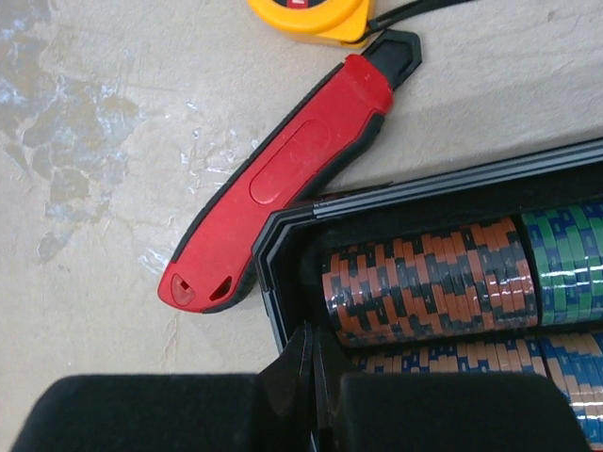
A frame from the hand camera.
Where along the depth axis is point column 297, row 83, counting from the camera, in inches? 7.2 inches.
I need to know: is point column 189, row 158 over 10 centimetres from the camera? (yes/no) Yes.
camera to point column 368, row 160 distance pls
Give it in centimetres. 17.7 centimetres.
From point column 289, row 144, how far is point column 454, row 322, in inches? 3.7 inches.
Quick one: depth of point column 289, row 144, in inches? 6.7 inches.
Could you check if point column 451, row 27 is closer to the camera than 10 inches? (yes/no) Yes.
